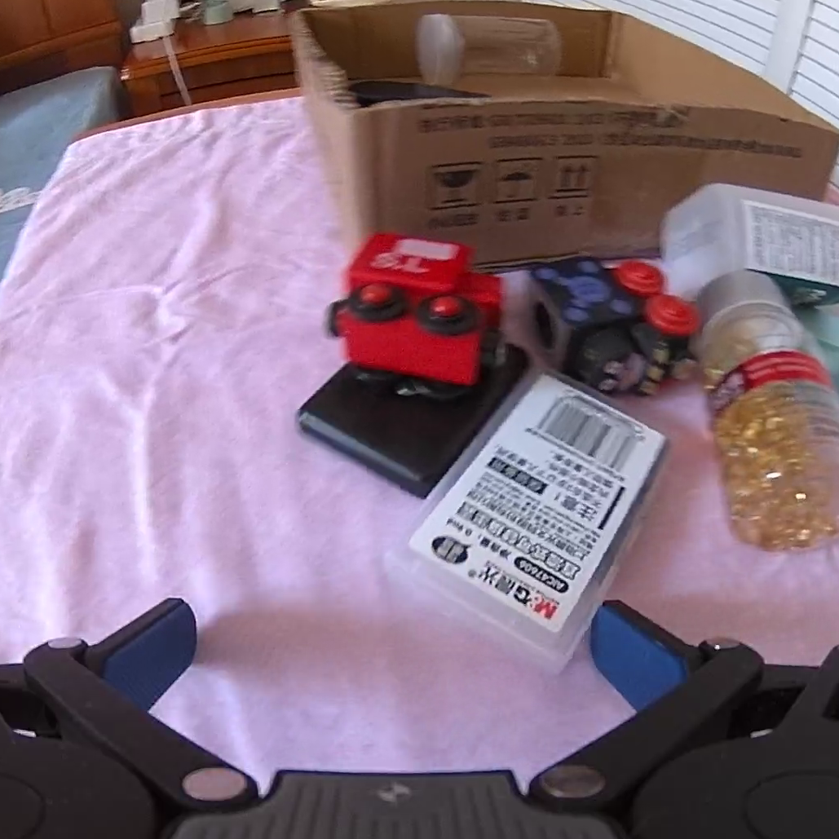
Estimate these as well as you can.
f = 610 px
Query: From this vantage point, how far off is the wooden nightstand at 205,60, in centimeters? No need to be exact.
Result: 71 cm or so.
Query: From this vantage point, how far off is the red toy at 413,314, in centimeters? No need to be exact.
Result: 17 cm or so.
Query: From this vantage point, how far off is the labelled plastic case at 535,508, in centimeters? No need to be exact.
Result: 16 cm or so.
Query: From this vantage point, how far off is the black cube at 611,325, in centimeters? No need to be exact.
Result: 19 cm or so.
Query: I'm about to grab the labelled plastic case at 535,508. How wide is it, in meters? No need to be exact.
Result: Just about 0.05 m.
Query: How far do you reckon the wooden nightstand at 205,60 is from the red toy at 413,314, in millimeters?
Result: My estimate is 813 mm.
